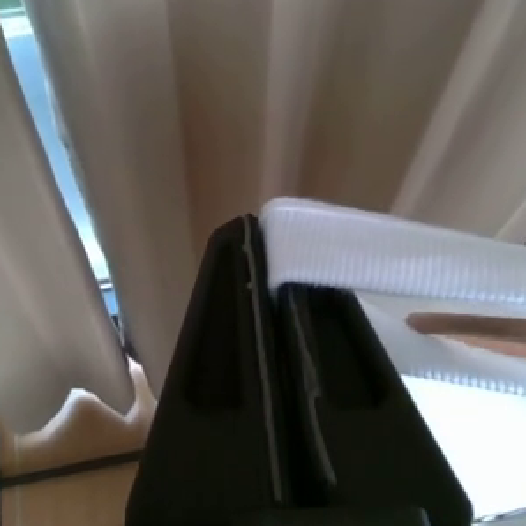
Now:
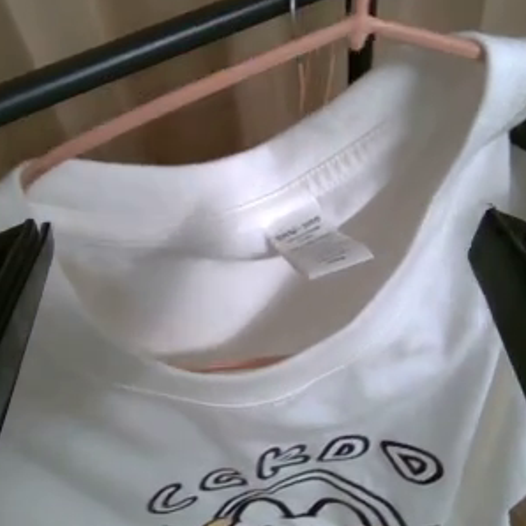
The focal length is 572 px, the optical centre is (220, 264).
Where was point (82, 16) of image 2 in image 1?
out of view
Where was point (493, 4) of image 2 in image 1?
out of view
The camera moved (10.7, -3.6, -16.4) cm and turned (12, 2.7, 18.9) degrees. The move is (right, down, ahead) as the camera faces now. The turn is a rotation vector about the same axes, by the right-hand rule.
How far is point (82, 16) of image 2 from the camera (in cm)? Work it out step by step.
In image 1: out of view, so can't triangulate
Depth by eye ≈ 55.0 cm
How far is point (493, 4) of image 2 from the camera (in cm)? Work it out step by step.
In image 1: out of view, so can't triangulate
Depth by eye ≈ 71.4 cm
